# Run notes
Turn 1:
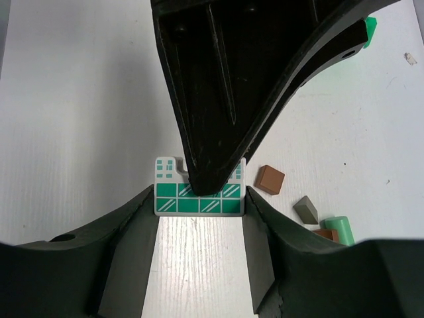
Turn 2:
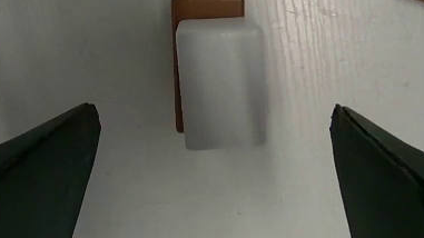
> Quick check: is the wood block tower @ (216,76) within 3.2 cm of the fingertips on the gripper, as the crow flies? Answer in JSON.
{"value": true}
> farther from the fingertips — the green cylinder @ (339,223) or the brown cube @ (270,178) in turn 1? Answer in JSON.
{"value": "green cylinder"}
